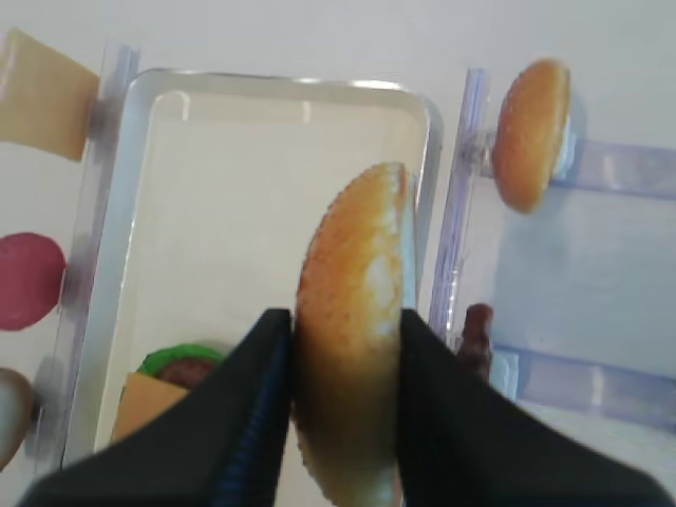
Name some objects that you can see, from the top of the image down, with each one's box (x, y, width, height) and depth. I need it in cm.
1. beige block: [0, 29, 99, 132]; 41.2 cm
2. red round food: [0, 232, 65, 99]; 42.1 cm
3. dark brown sausage: [456, 303, 37, 78]; 27.4 cm
4. green lettuce: [137, 344, 89, 32]; 40.0 cm
5. brown burger patty: [154, 357, 64, 33]; 37.4 cm
6. brown egg: [0, 368, 34, 103]; 43.2 cm
7. beige block: [112, 373, 76, 70]; 37.3 cm

